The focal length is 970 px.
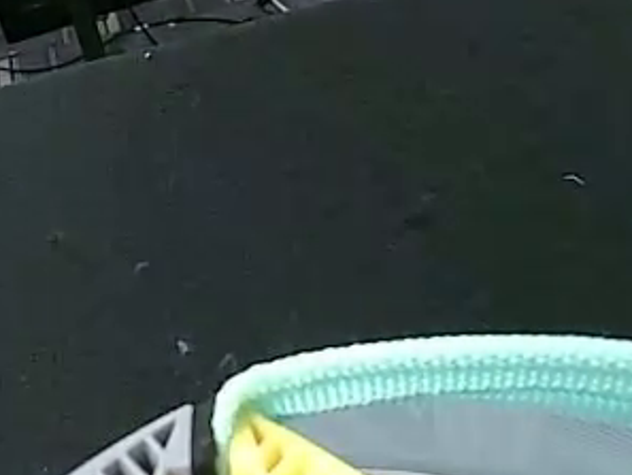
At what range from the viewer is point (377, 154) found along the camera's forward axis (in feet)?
1.340

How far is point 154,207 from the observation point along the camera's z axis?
0.396m

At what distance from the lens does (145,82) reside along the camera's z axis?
1.436ft

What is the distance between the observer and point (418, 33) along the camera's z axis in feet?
1.470

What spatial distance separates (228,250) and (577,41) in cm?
18.5

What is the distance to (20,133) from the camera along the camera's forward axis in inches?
16.60

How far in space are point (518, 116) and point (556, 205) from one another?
4.8cm

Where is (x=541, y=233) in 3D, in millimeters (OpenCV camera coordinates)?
(88, -1, 384)

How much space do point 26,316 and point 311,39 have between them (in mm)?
182

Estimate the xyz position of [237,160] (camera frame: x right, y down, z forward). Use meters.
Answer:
(-0.033, -0.032, 0.409)

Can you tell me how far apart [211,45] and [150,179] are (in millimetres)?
81

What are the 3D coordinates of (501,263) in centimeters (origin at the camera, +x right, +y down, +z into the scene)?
(7.1, 1.0, 37.7)

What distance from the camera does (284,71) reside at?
0.438m

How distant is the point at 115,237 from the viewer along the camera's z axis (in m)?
0.388

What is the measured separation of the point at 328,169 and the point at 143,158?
0.079 metres

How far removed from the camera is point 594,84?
1.397ft

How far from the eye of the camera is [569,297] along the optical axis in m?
0.368

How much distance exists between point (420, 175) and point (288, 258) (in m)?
0.067
